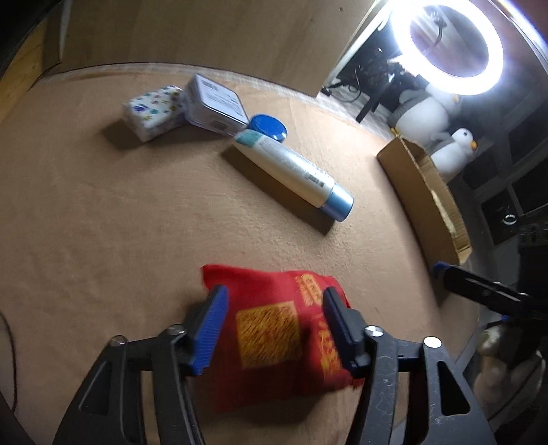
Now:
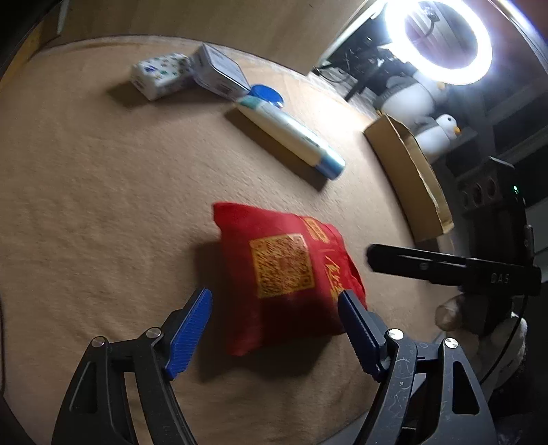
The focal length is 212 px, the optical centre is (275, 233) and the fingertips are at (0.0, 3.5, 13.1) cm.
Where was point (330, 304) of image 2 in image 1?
[319, 373]
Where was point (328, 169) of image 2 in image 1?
[334, 210]
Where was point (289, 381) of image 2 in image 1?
[281, 428]
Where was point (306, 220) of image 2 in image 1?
[303, 277]
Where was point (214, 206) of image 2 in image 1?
[203, 269]
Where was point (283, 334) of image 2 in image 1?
[269, 395]
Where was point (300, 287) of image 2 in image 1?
[287, 358]
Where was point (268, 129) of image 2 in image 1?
[267, 169]
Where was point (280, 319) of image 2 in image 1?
[265, 384]
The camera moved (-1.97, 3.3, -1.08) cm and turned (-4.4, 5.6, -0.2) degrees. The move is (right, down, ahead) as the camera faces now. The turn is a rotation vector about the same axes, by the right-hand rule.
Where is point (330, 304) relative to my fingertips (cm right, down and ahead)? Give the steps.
Same point in image 1: (319, 373)
Lens distortion: too large to triangulate
Depth by eye ≈ 13.3 cm
Right of the camera ≈ 3.7 cm
Down from the camera ≈ 4.8 cm
Offset = (right, down, depth) - fingertips = (3.7, 4.8, 13.3) - (0.0, 3.5, 13.1) = (3.7, 1.3, 0.2) cm
Would closing now pinch that exact spot? maybe
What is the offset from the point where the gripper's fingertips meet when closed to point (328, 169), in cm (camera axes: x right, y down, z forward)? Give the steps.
Same point in image 1: (334, 210)
Lens distortion: too large to triangulate
Depth by eye ≈ 22.5 cm
Right of the camera ≈ 6.0 cm
Down from the camera ≈ -7.2 cm
Offset = (right, down, depth) - fingertips = (6.0, -7.2, 22.5) - (0.0, 3.5, 13.1) = (6.0, -10.7, 9.4) cm
Would closing now pinch that exact spot? no
